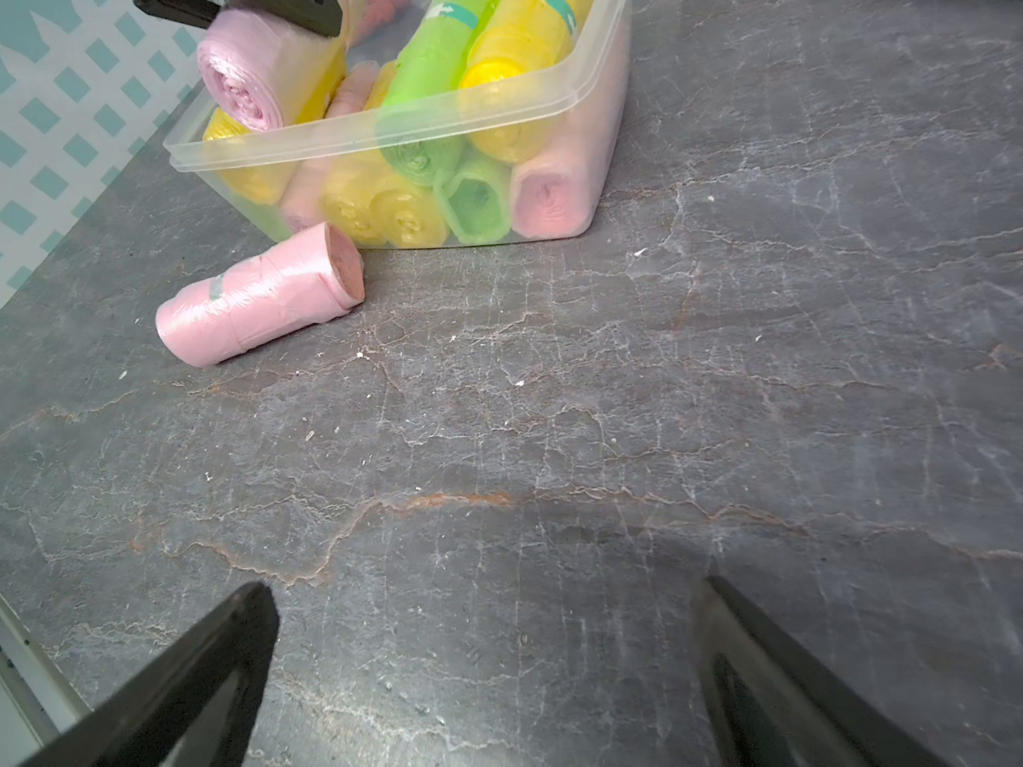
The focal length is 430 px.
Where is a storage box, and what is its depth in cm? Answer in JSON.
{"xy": [558, 105], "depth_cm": 17.9}
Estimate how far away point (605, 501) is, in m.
0.185
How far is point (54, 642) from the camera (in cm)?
25.4
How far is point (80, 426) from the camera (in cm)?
34.9
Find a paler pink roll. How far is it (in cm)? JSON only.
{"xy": [298, 206], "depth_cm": 29.8}
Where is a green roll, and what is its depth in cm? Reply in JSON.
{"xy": [472, 190], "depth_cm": 24.0}
